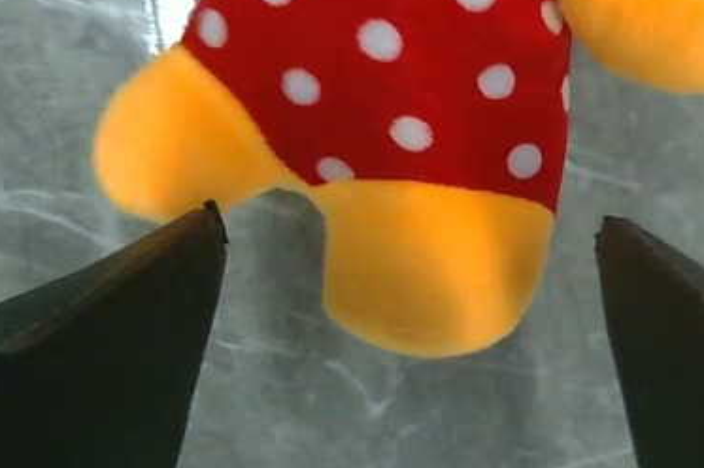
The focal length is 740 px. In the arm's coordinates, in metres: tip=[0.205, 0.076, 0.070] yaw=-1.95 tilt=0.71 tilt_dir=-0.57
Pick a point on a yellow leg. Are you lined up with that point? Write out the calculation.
Yellow leg: at (431, 265)
Spot straight below the gripper: (409, 230)
Error right in the image ≈ 0.004 m
Error up in the image ≈ -0.006 m
Image right, in the arm's axes = (cos(yaw), sin(yaw)) = (cos(-1.95), sin(-1.95)) = (-0.370, -0.929)
Image up, in the arm's axes = (-sin(yaw), cos(yaw)) = (0.929, -0.370)
Move = error right × image right + error up × image up = 0.004 × (-0.370, -0.929) + (-0.006) × (0.929, -0.370) = (-0.007, -0.001) m
New position = tip + move = (0.205, 0.076) + (-0.007, -0.001) = (0.198, 0.075) m
Length of the move = √((-0.007)² + (-0.001)²) = 0.007 m
Lined up (within 0.02 m)? 0.007 < 0.02, so yes
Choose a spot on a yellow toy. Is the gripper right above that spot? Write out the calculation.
Yellow toy: at (372, 57)
Spot straight below the gripper: (409, 230)
Error right in the image ≈ -0.008 m
Error up in the image ≈ 0.036 m
Image right, in the arm's axes = (cos(yaw), sin(yaw)) = (cos(-1.95), sin(-1.95)) = (-0.370, -0.929)
Image up, in the arm's axes = (-sin(yaw), cos(yaw)) = (0.929, -0.370)
Move = error right × image right + error up × image up = -0.008 × (-0.370, -0.929) + 0.036 × (0.929, -0.370) = (0.036, -0.006) m
New position = tip + move = (0.205, 0.076) + (0.036, -0.006) = (0.241, 0.070) m
Length of the move = √(0.036² + (-0.006)²) = 0.036 m
Lined up (within 0.02 m)? 0.036 ≥ 0.02, so no
